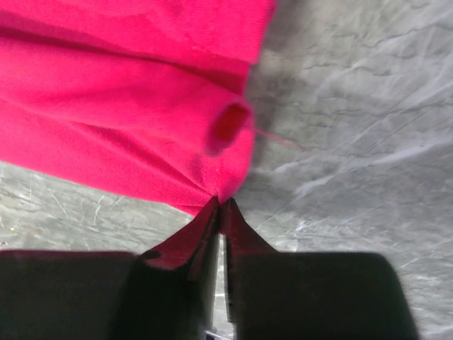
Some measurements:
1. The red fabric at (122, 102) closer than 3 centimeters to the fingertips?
no
